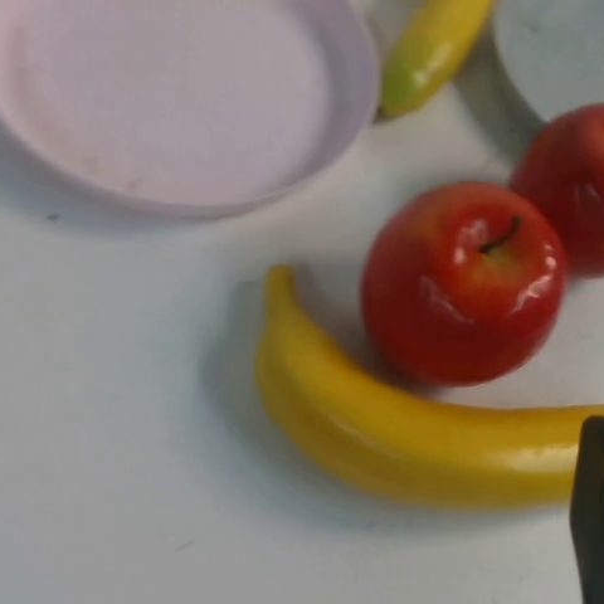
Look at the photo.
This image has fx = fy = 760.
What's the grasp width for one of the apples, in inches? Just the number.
2.9
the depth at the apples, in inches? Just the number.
10.6
